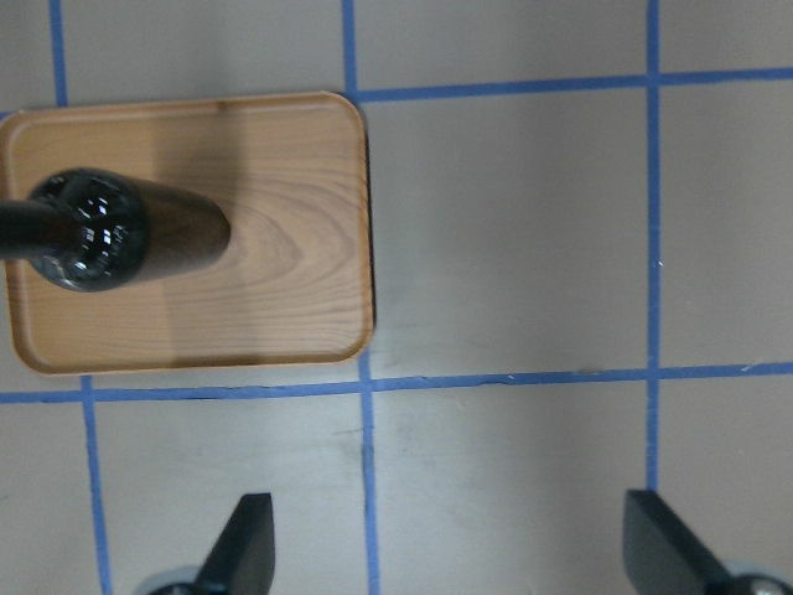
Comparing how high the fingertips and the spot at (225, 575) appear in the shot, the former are higher.
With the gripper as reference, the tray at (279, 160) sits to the left.
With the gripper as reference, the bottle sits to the left.
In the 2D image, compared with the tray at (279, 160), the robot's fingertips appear lower.
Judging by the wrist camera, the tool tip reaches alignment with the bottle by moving up.
